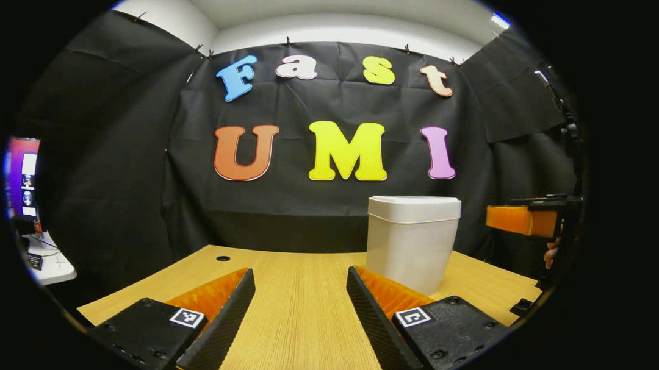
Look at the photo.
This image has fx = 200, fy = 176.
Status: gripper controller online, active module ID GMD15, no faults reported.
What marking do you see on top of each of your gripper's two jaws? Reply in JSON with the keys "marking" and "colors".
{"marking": "square fiducial tag", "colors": ["black", "white"]}
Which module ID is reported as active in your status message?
The active module ID is GMD15.
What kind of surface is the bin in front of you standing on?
A light wooden tabletop
What's the depth to the surface at <237, 53>, in meters? Leave out the unit.
0.857
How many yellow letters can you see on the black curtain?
There are two yellow letters on the curtain.
distance from camera to the surface at <245, 255>, in meters? Leave out the unit.
0.657
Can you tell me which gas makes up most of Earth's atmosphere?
Nitrogen makes up most of Earth's atmosphere.
Nearer to camera: the surface at <203, 102>, or the worktop at <295, 319>?
worktop at <295, 319>
